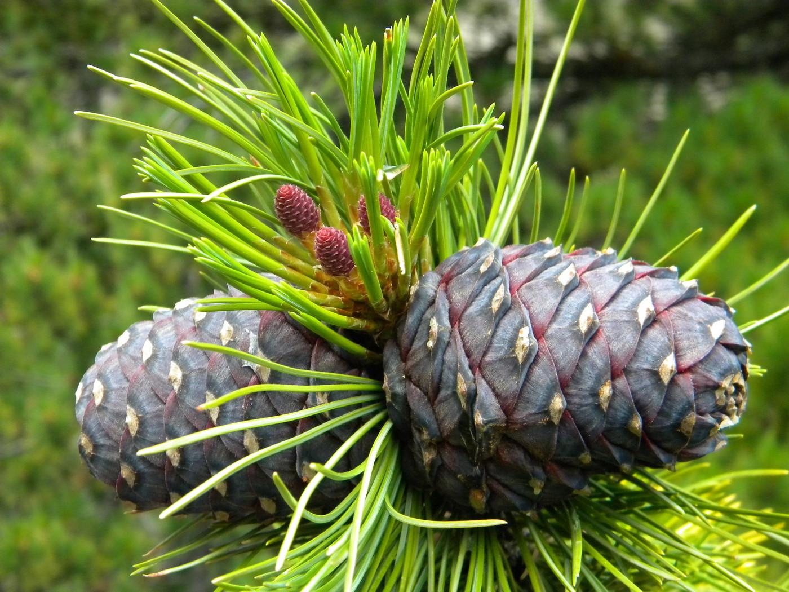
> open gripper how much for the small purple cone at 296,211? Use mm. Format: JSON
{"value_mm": 8}
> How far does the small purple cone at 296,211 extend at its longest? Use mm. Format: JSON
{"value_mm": 11}
